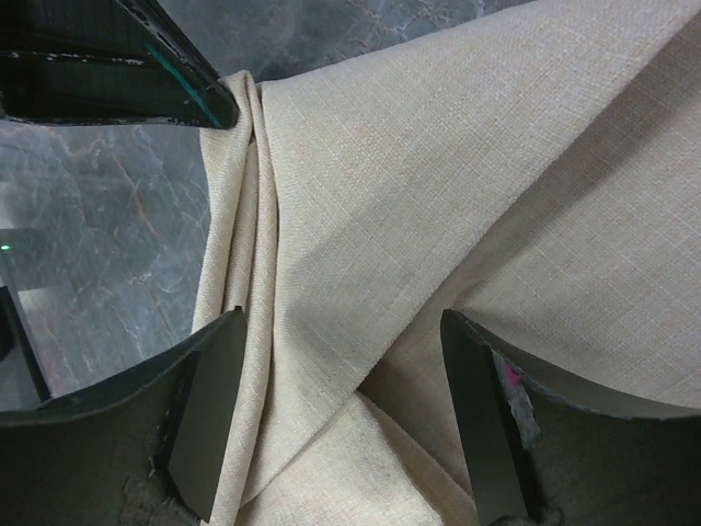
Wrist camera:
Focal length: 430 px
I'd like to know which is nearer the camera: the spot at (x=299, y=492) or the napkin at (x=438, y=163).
napkin at (x=438, y=163)
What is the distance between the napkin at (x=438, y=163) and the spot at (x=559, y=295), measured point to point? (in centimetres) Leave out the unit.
5.8
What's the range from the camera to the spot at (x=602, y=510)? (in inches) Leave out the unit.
2.4
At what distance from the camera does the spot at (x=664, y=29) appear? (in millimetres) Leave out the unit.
100
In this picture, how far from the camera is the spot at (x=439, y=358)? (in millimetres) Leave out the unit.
162
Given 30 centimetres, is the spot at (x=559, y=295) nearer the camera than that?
Yep.
